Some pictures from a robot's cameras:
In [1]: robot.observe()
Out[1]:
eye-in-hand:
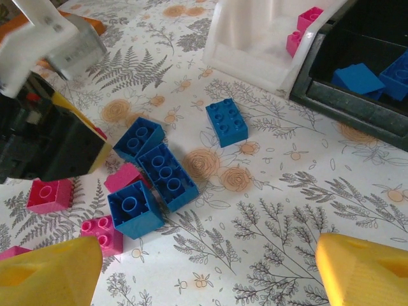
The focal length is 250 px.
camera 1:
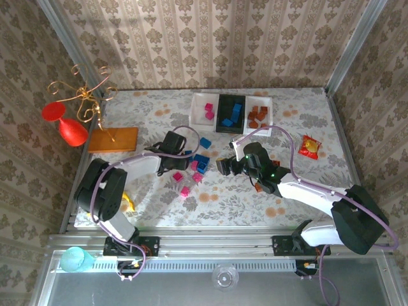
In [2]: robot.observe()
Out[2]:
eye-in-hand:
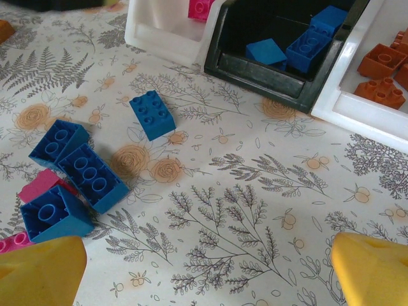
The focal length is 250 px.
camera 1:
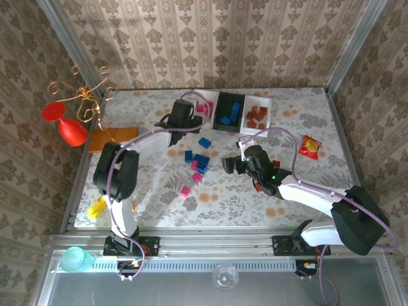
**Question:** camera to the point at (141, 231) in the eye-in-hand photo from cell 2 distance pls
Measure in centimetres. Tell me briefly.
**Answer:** Approximately 21.4 cm.

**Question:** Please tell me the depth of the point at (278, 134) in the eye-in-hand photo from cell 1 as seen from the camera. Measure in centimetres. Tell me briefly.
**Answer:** The camera is 26.8 cm from the point at (278, 134) in the eye-in-hand photo from cell 1.

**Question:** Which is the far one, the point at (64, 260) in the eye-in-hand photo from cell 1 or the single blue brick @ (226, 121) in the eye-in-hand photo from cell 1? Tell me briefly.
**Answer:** The single blue brick @ (226, 121) in the eye-in-hand photo from cell 1, it's more distant.

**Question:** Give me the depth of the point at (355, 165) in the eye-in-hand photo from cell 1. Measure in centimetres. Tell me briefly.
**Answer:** About 23.6 cm.

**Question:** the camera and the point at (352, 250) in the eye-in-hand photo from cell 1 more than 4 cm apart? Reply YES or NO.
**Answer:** YES.

